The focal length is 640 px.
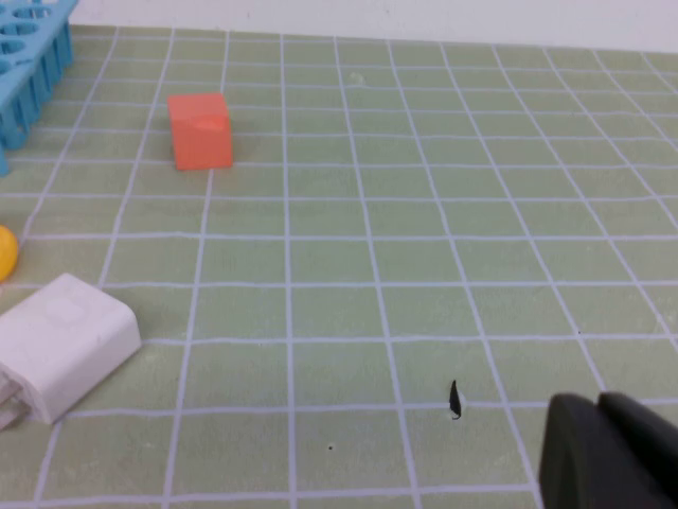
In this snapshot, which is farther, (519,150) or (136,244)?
(519,150)

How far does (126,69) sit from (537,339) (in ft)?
1.335

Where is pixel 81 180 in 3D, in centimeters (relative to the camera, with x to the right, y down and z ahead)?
(-16.3, -5.4, 42.1)

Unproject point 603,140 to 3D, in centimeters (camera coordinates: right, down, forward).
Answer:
(21.6, -9.8, 51.4)

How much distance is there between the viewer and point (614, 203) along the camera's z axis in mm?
446

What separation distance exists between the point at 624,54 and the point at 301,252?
0.463 metres

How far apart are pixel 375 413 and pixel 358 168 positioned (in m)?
0.215

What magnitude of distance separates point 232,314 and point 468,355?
0.124 meters

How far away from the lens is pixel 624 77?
1.998 feet

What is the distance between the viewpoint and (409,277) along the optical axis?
0.369m

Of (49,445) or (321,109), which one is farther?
(321,109)

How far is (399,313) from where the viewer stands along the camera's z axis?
0.346 m

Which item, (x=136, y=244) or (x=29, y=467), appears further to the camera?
(x=136, y=244)

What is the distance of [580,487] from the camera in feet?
0.280

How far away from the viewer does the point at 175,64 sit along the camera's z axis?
0.562 meters

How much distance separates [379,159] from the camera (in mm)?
470

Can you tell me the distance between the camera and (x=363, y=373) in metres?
0.311

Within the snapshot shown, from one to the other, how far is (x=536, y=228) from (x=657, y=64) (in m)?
0.340

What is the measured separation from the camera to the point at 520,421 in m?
0.297

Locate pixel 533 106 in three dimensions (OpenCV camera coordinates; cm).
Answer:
(17.3, -13.5, 55.2)

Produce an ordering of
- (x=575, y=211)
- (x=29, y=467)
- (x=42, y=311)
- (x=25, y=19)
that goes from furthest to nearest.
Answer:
(x=25, y=19), (x=575, y=211), (x=42, y=311), (x=29, y=467)

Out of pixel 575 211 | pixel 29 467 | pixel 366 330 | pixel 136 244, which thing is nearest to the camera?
pixel 29 467

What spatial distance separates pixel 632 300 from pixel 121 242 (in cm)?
29.7
